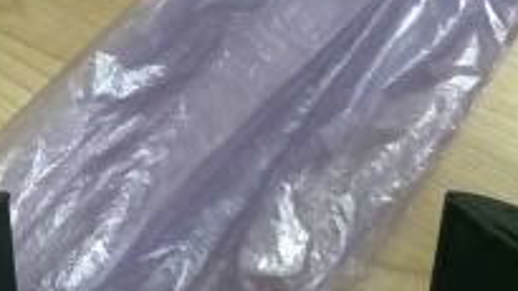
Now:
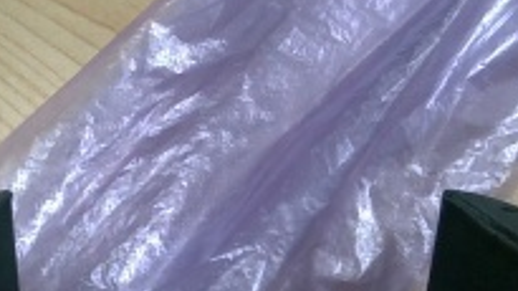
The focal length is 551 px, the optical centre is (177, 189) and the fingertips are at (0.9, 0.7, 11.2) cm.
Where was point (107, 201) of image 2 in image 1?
[57, 215]
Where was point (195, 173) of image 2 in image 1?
[136, 186]
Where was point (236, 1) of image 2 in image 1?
[174, 30]
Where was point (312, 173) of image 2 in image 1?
[232, 179]
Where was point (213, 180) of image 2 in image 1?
[152, 192]
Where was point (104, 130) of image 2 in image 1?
[55, 152]
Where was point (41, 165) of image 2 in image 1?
out of view
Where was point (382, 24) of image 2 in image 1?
[307, 44]
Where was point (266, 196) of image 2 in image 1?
[191, 201]
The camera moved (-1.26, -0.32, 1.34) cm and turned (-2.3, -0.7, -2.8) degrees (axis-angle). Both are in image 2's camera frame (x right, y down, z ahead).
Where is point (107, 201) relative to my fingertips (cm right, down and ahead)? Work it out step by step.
Same point in image 1: (57, 215)
Lens distortion: small
Corrected for the turn = (57, 215) rotated by (2.3, 0.7, 2.8) degrees = (64, 187)
Disparity in x = 64 - 107 = -43 px
Pixels from centre = 64 - 177 = -113 px
Depth = (focal length * move right - pixels from centre * move ahead) / disparity = (551 * (-1.26) - (-113) * 1.34) / (-43) = (-694.26 - (-151.42)) / (-43) = -542.84 / (-43) = 12.6 cm
Right of the camera = (x - centre x) * depth / focal length = (107 - 177) * 12.6 / 551 = -1.6 cm
Down from the camera = (y - centre y) * depth / focal length = (201 - 189) * 12.6 / 551 = 0.3 cm
Offset = (right, down, depth) - fingertips = (-1.6, 0.3, 12.6) - (0.9, 0.7, 11.2) = (-2.5, -0.4, 1.4) cm
If I closed now, would that point be between the fingertips? maybe
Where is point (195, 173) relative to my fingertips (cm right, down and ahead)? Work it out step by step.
Same point in image 1: (136, 186)
Lens distortion: small
Corrected for the turn = (136, 186) rotated by (2.3, 0.7, 2.8) degrees = (143, 162)
Disparity in x = 143 - 195 = -52 px
Pixels from centre = 143 - 177 = -34 px
Depth = (focal length * move right - pixels from centre * move ahead) / disparity = (551 * (-1.26) - (-34) * 1.34) / (-52) = (-694.26 - (-45.56)) / (-52) = -648.7 / (-52) = 12.5 cm
Right of the camera = (x - centre x) * depth / focal length = (195 - 177) * 12.5 / 551 = 0.4 cm
Down from the camera = (y - centre y) * depth / focal length = (173 - 189) * 12.5 / 551 = -0.4 cm
Offset = (right, down, depth) - fingertips = (0.4, -0.4, 12.5) - (0.9, 0.7, 11.2) = (-0.5, -1.1, 1.3) cm
If I closed now, would that point be between the fingertips? no
